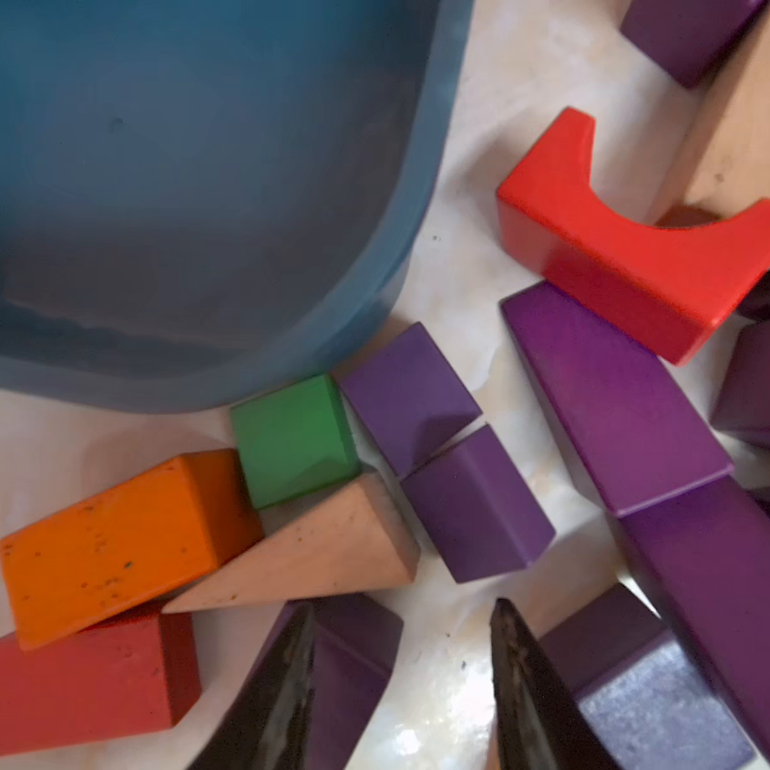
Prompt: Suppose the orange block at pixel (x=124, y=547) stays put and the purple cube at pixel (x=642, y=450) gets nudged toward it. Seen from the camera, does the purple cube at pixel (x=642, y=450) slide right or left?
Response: Left

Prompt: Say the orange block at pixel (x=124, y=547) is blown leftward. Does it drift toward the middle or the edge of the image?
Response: The edge

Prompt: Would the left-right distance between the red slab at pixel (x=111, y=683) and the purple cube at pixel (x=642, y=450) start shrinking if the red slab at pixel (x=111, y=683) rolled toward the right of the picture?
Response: Yes

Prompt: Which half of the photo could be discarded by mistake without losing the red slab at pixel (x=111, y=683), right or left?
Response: Right

